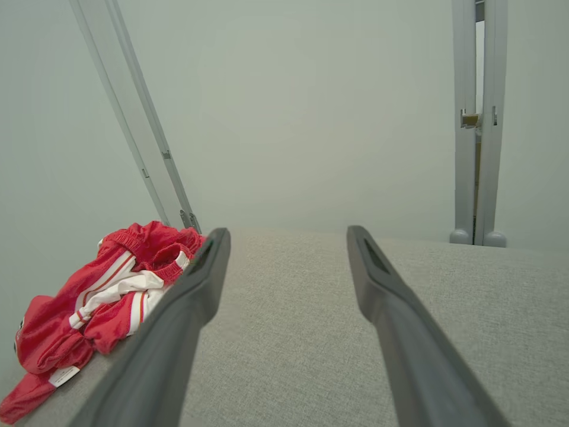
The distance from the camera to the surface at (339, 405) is 231 millimetres.
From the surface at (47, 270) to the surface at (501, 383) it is 1082 millimetres.
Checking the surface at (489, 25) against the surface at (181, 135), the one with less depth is the surface at (489, 25).
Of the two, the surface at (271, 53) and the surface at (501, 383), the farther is the surface at (271, 53).
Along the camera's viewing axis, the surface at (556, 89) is 480 millimetres out.
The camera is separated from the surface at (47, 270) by 850 millimetres.
